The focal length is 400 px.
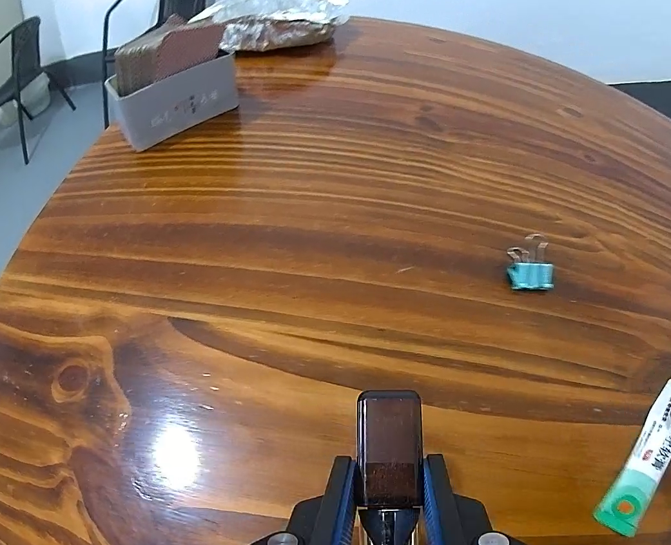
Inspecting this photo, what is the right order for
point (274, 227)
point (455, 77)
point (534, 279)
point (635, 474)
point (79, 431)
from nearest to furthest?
point (635, 474) < point (79, 431) < point (534, 279) < point (274, 227) < point (455, 77)

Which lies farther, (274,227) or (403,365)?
(274,227)

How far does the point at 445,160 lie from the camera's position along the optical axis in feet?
0.998

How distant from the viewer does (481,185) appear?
11.32 inches

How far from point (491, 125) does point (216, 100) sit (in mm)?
254

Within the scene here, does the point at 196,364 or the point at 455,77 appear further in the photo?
the point at 455,77

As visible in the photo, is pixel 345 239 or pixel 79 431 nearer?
pixel 79 431

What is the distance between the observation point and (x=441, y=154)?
308 mm

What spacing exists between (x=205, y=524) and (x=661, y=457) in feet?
0.718

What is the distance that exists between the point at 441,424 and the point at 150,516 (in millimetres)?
150

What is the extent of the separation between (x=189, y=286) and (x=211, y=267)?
0.018 metres

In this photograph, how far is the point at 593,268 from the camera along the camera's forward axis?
24.5 centimetres

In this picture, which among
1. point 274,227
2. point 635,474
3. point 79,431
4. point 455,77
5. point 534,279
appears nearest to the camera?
point 635,474

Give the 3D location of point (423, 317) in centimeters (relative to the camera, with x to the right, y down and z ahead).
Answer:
(4.8, 2.5, 21.3)

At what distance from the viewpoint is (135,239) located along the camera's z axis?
0.249 meters

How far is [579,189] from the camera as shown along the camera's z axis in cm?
30.2

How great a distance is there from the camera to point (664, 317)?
222mm

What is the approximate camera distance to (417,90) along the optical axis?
381 mm

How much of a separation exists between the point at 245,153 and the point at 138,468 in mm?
235

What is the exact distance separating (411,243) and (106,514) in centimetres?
23.2

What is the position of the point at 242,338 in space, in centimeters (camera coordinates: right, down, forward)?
(-4.9, 3.3, 20.4)

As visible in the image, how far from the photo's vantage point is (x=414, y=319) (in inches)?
8.36

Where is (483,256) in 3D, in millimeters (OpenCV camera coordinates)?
(93, -13, 243)
